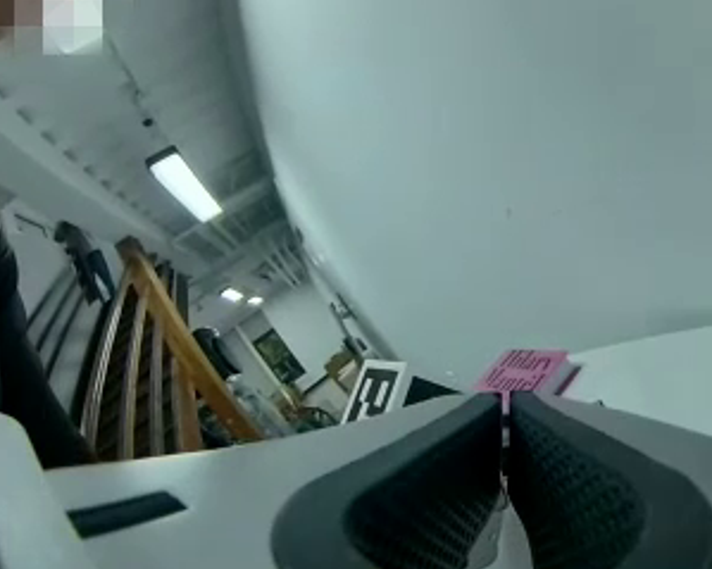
Depth to point column 182, row 82, please.
1) 56.8cm
2) 196.1cm
3) 105.5cm
4) 364.3cm
2) 196.1cm
camera-to-point column 496, row 232 minus camera-to-point column 613, row 129?
1) 17.7cm
2) 30.1cm
2) 30.1cm
Roughly how far is point column 217, row 351 from point column 296, row 134 in the actual scene?
1) 510.8cm
2) 307.3cm
3) 184.8cm
4) 849.2cm
2) 307.3cm
What is the distance between point column 489, row 253 and point column 496, row 232, measured point to point?
1) 0.7cm
2) 3.4cm
3) 1.6cm
4) 7.5cm
4) 7.5cm
